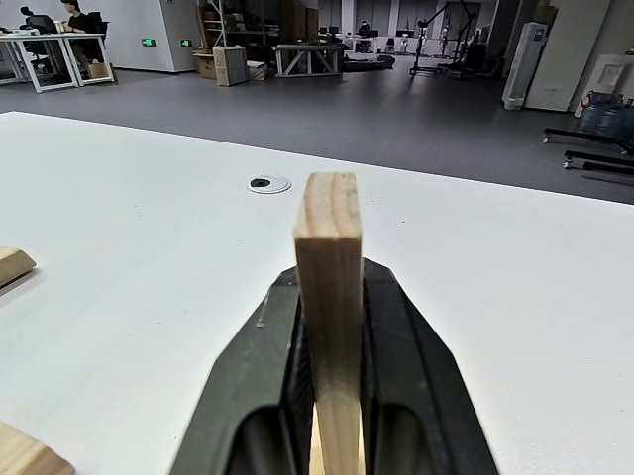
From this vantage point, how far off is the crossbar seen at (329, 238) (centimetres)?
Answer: ~5.7 cm
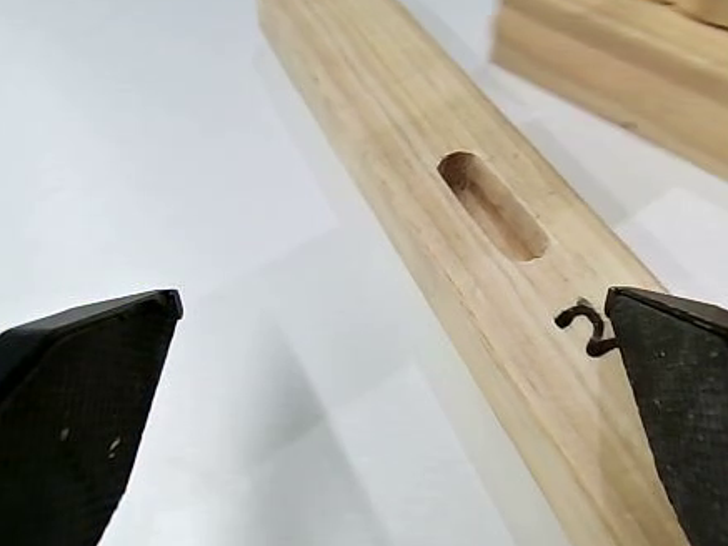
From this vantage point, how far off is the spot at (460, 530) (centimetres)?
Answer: ~11.2 cm
